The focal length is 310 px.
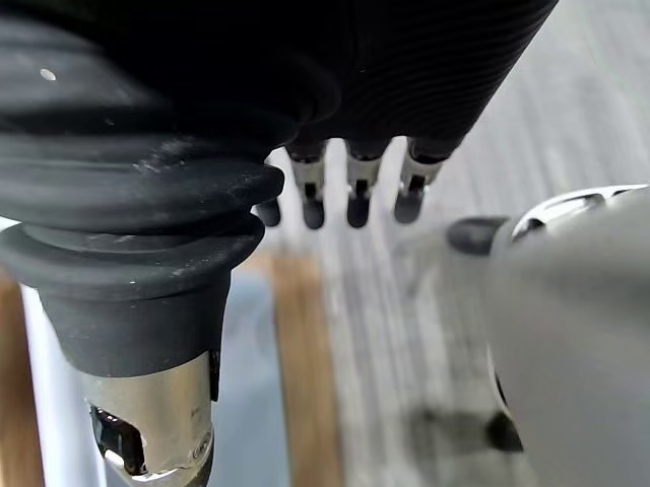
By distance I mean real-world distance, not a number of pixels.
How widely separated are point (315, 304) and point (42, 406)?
0.466 metres

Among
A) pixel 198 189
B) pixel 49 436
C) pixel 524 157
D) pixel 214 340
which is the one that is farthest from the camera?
pixel 524 157

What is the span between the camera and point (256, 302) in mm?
417

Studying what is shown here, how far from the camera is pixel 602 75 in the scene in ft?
1.534

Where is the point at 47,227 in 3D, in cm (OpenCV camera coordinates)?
(-4.2, -0.4, 4.8)

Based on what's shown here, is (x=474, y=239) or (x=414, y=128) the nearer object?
(x=414, y=128)

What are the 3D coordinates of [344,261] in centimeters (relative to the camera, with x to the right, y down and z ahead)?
(5.6, 1.1, 62.7)

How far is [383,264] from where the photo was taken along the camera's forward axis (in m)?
0.597

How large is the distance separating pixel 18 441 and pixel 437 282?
0.560m

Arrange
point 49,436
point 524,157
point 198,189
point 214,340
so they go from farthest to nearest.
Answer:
point 524,157
point 49,436
point 214,340
point 198,189

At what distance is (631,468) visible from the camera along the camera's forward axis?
0.466 feet

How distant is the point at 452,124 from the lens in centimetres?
8.6

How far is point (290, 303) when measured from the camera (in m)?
0.518

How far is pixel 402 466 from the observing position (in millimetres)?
596

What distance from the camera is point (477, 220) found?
1.751ft

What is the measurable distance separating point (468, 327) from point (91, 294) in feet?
1.946

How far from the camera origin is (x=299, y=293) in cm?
55.3

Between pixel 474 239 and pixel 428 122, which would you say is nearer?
pixel 428 122

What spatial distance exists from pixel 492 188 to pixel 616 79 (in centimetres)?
23.5

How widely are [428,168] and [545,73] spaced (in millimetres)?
552

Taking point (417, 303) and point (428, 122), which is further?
point (417, 303)

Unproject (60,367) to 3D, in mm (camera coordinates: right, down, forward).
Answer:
(-150, 66, 178)

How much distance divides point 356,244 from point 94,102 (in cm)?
58.8
